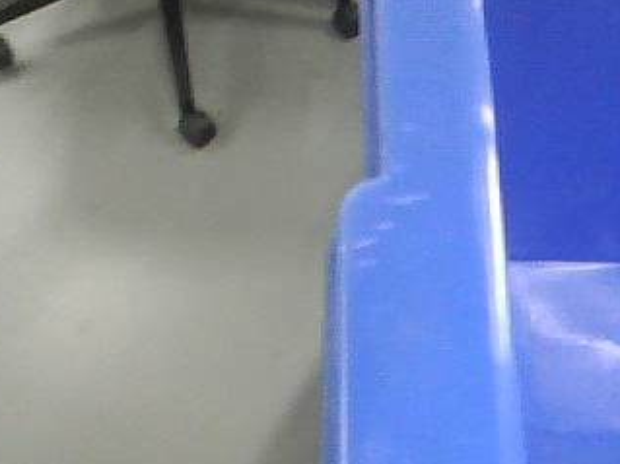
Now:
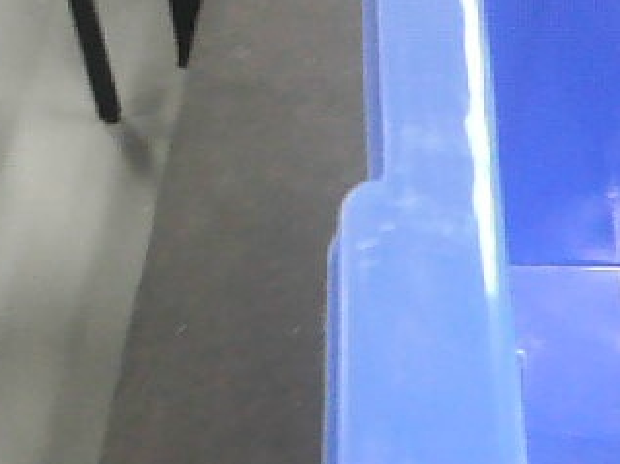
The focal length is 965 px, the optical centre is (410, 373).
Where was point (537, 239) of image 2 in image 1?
[542, 236]
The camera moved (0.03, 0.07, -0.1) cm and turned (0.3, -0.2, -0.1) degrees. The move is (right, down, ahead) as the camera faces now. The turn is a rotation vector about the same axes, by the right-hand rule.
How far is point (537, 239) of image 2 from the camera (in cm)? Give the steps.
Same point in image 1: (542, 236)
Lens distortion: small
With the camera's turn undone = (542, 236) rotated by (-0.3, 0.2, 0.1) degrees = (546, 241)
Shift in x = 546 - 537 = 9 px, too small to triangulate
Depth ~ 32.3 cm
